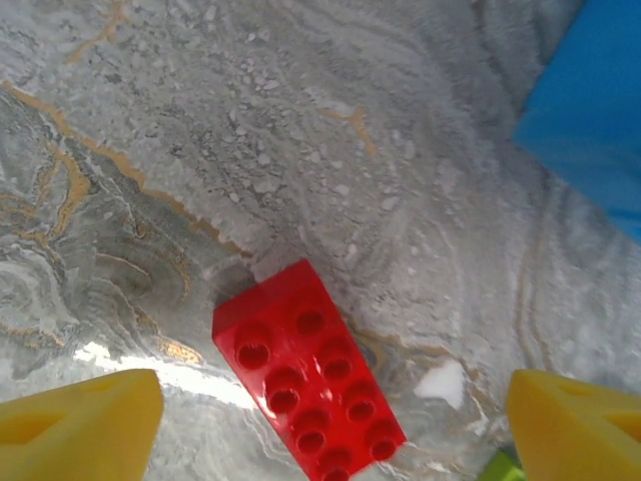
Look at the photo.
Prompt: Tell which is farther away: pixel (565, 47) or pixel (444, 314).
(1) pixel (444, 314)
(2) pixel (565, 47)
Response: 1

Prompt: How far from the camera would you say pixel (585, 252) is?
(1) 22.1 centimetres
(2) 9.4 centimetres
(3) 6.2 centimetres
(4) 14.4 centimetres
Response: 4

Prompt: How far off is pixel (602, 84) from pixel (419, 222)?
(1) 2.4 centimetres
(2) 3.7 centimetres
(3) 5.9 centimetres
(4) 9.3 centimetres
Response: 3

Prompt: Give the depth of pixel (387, 391) relative to the camera.
(1) 4.1 centimetres
(2) 7.5 centimetres
(3) 13.9 centimetres
Response: 3

Prompt: nearer the camera? pixel (47, 279) or pixel (419, 222)
(1) pixel (419, 222)
(2) pixel (47, 279)
Response: 2

Prompt: How far from the camera would you say pixel (602, 84) is?
(1) 15.5 centimetres
(2) 8.1 centimetres
Response: 2

Prompt: How far is it from pixel (387, 391) over to pixel (565, 47)?
(1) 5.9 centimetres
(2) 2.9 centimetres
(3) 11.8 centimetres
(4) 1.5 centimetres
Response: 3

